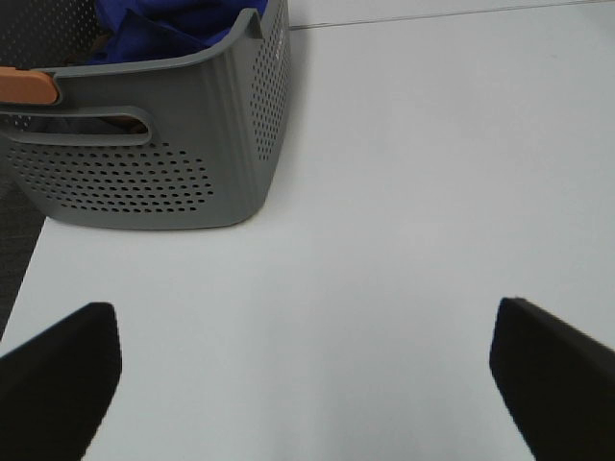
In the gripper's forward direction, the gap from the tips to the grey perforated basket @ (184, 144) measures 26.0 cm.
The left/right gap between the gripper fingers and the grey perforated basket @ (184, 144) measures 9.0 cm to the left.
